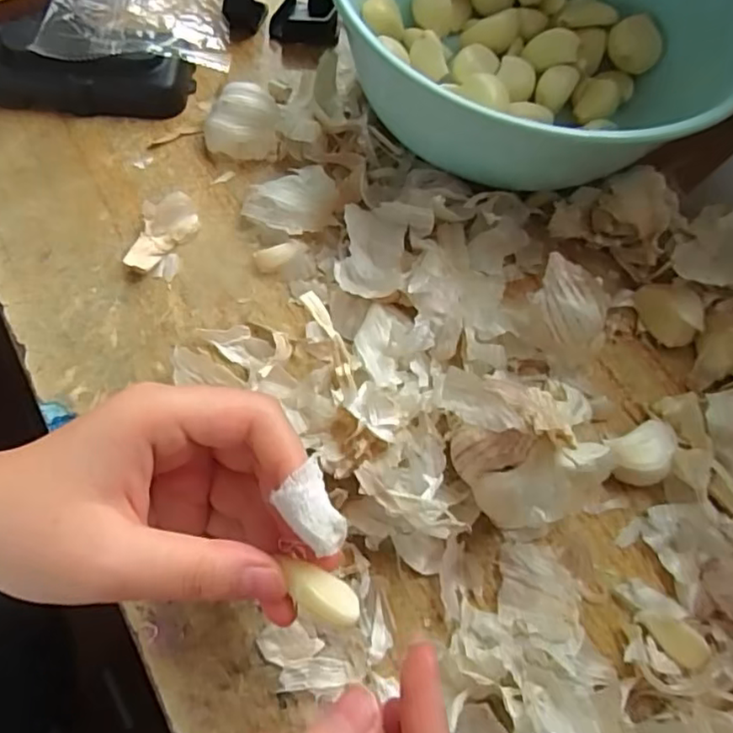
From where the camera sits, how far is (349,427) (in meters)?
0.244

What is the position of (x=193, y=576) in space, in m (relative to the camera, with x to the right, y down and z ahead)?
(-0.052, 0.062, 0.181)

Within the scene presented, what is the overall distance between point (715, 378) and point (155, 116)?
0.288 m

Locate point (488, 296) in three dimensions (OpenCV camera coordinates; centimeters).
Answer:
(5.3, -3.2, 27.2)

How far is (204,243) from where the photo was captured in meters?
0.278

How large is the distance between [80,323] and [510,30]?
262mm

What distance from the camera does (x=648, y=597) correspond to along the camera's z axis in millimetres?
247

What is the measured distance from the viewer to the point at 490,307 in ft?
0.887

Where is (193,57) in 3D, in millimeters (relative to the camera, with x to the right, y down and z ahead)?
(-83, -148, 269)

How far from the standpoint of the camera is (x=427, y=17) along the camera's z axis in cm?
30.8

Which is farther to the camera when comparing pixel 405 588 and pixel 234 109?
pixel 234 109

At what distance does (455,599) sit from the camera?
0.784ft

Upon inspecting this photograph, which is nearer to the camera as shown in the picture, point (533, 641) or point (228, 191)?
point (533, 641)

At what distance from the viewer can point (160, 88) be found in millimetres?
283

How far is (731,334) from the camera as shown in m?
0.269

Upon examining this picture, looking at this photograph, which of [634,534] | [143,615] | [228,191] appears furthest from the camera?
[228,191]

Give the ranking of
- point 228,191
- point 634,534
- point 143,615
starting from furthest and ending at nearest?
point 228,191 > point 634,534 > point 143,615

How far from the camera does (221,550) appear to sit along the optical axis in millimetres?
187

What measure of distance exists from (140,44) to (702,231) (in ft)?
0.892

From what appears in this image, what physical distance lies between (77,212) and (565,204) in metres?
0.232

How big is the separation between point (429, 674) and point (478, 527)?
0.080 metres

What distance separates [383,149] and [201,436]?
17.6 cm

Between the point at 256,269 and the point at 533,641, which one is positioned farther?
the point at 256,269
